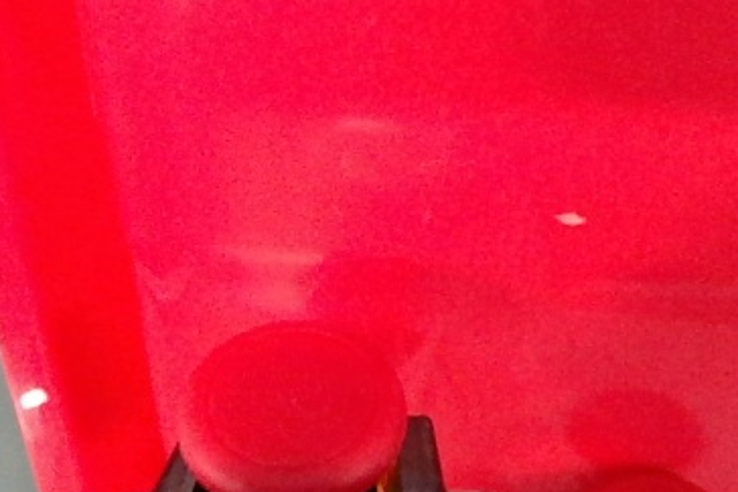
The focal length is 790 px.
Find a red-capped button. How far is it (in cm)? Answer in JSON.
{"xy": [294, 412], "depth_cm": 13.0}
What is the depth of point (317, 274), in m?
0.200
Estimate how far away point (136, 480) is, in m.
0.233
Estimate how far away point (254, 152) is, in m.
0.189
